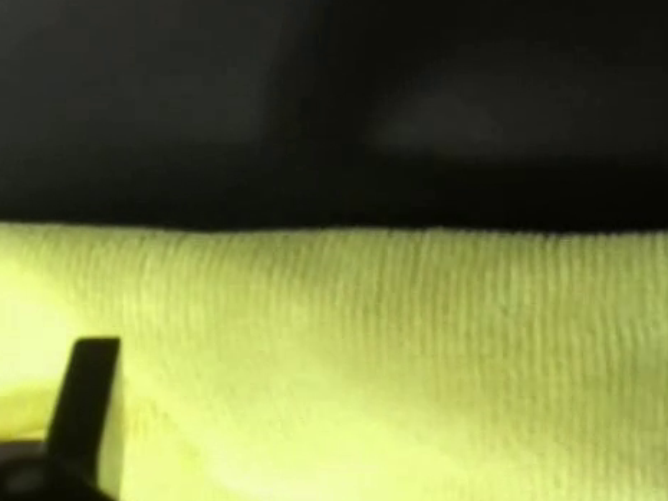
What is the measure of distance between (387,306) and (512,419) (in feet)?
0.088

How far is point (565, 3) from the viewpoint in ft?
0.513

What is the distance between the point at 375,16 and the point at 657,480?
85mm

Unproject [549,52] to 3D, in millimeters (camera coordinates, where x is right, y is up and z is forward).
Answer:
(31, 29, 160)

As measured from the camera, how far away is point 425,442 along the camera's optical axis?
18.3 centimetres

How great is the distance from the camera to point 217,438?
19.7 centimetres

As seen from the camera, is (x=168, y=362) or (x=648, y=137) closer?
(x=648, y=137)

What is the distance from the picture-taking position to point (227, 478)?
202 mm

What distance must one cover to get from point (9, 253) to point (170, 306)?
0.036 m

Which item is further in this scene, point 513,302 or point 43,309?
point 43,309

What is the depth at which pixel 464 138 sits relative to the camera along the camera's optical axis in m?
0.170

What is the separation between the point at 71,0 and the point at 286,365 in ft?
0.244

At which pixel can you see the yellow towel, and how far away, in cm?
[434,425], 18.1 cm

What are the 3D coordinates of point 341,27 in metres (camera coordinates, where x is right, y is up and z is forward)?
(0.001, 0.035, 0.168)

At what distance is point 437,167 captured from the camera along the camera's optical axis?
0.570ft

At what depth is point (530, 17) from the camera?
6.25 inches

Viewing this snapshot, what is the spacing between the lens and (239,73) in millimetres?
177
